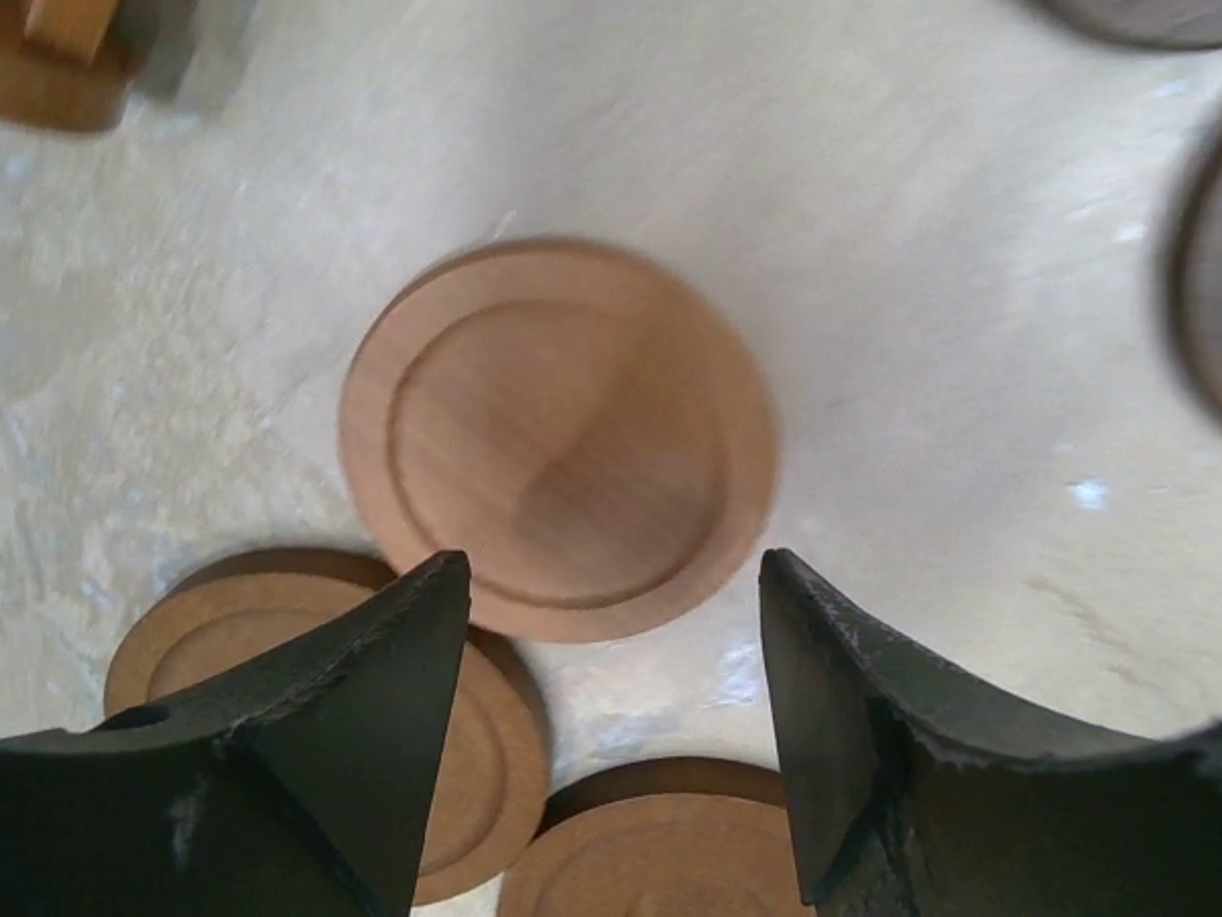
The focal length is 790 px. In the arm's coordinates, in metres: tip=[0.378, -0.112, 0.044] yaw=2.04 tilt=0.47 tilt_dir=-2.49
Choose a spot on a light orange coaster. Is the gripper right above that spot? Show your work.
Light orange coaster: at (255, 600)
Where the gripper would land: (625, 519)
Offset right in the picture ≈ -0.083 m
Offset up in the picture ≈ -0.021 m
Picture right, in the arm's axes = (cos(yaw), sin(yaw)) = (cos(2.04), sin(2.04)) = (-0.452, 0.892)
Picture up, in the arm's axes = (-sin(yaw), cos(yaw)) = (-0.892, -0.452)
Move = offset right · picture right + offset up · picture up = -0.083 · (-0.452, 0.892) + (-0.021) · (-0.892, -0.452) = (0.056, -0.065) m
New position = tip + move = (0.378, -0.112) + (0.056, -0.065) = (0.434, -0.177) m
Distance to move = √(0.056² + (-0.065)²) = 0.086 m
Lined up (within 0.02 m)? 0.086 ≥ 0.02, so no
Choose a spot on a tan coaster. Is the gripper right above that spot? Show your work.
Tan coaster: at (558, 417)
Where the gripper would land: (625, 519)
Offset right in the picture ≈ -0.014 m
Offset up in the picture ≈ 0.023 m
Picture right, in the arm's axes = (cos(yaw), sin(yaw)) = (cos(2.04), sin(2.04)) = (-0.452, 0.892)
Picture up, in the arm's axes = (-sin(yaw), cos(yaw)) = (-0.892, -0.452)
Move = offset right · picture right + offset up · picture up = -0.014 · (-0.452, 0.892) + 0.023 · (-0.892, -0.452) = (-0.014, -0.023) m
New position = tip + move = (0.378, -0.112) + (-0.014, -0.023) = (0.364, -0.135) m
Distance to move = √((-0.014)² + (-0.023)²) = 0.027 m
Lined up (within 0.02 m)? 0.027 ≥ 0.02, so no
